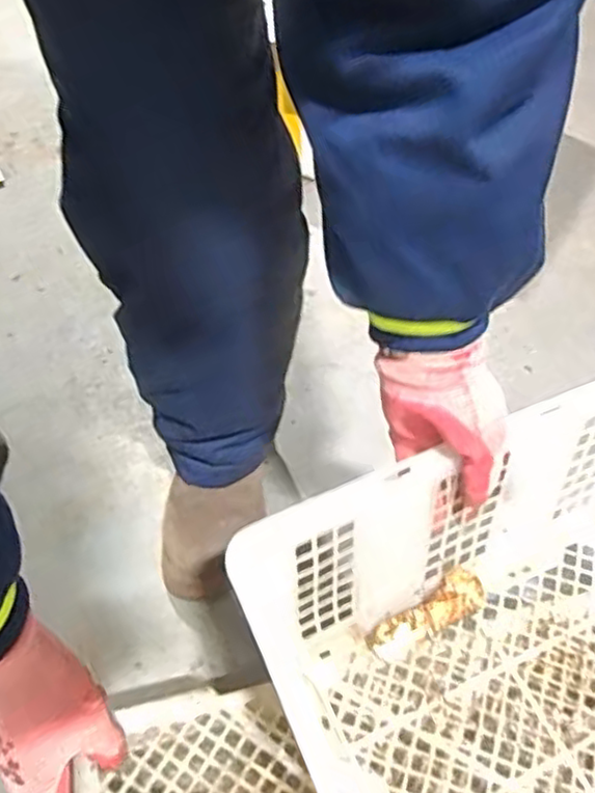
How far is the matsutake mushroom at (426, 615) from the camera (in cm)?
53.2
